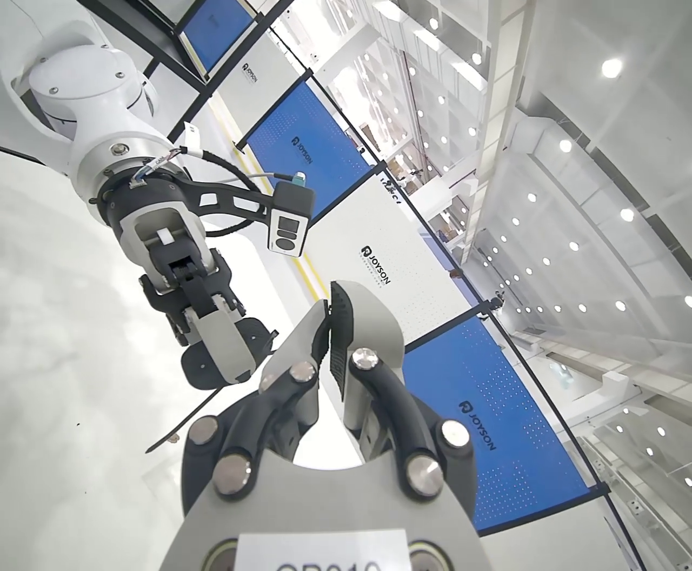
lens-to-spot at pixel (242, 108) distance: 211 cm
the spot at pixel (421, 278) range from camera: 158 cm
depth at the spot at pixel (414, 90): 477 cm
estimated 3D distance, the spot at pixel (115, 424) to the spot at pixel (254, 154): 215 cm
range to the spot at pixel (358, 115): 525 cm
